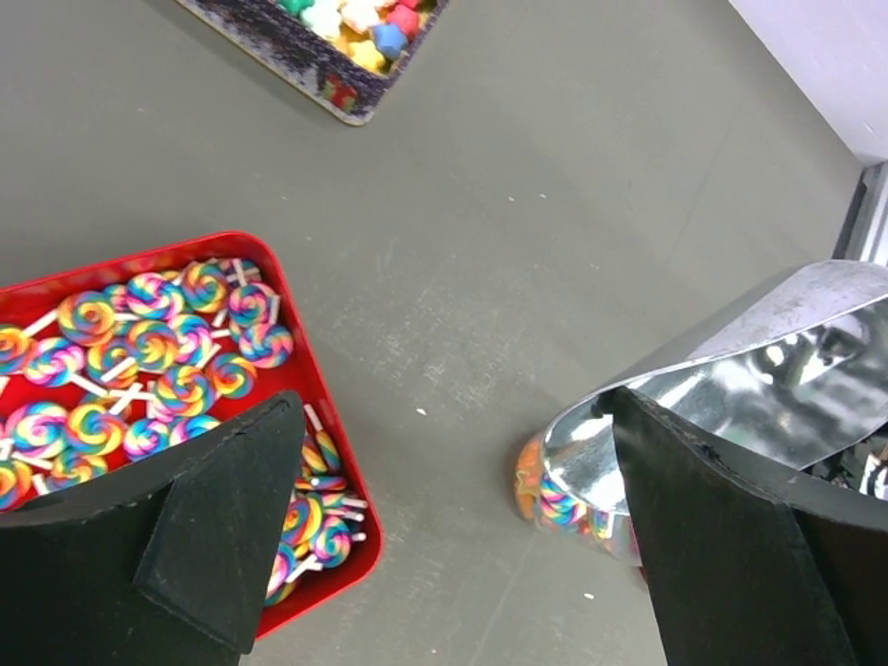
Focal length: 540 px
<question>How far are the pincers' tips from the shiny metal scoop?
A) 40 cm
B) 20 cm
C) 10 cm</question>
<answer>C</answer>
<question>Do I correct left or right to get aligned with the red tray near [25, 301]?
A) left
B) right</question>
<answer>A</answer>
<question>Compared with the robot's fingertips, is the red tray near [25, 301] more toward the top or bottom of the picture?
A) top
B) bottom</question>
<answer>A</answer>
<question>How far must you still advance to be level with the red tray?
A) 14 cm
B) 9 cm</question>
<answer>B</answer>
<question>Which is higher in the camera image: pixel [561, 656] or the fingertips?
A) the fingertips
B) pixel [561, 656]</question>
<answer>A</answer>
